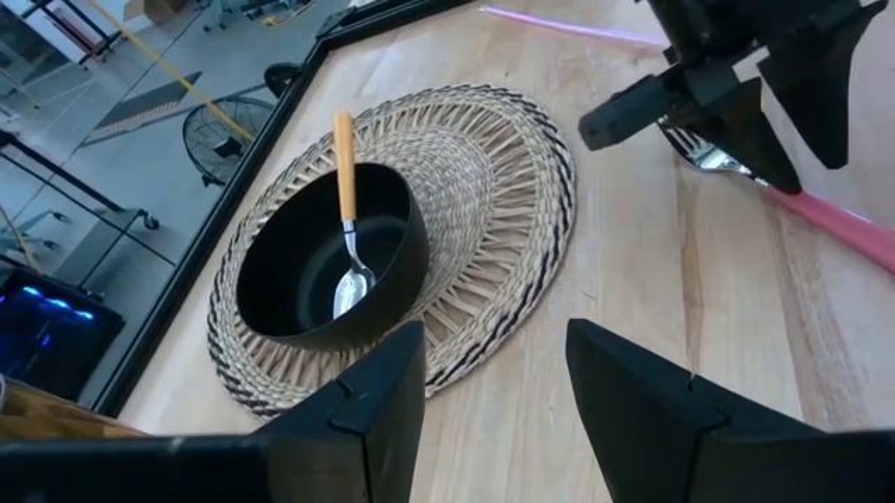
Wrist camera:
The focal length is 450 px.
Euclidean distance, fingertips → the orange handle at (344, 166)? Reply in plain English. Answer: Straight-line range from the fingertips to the orange handle at (344, 166): 29.2 cm.
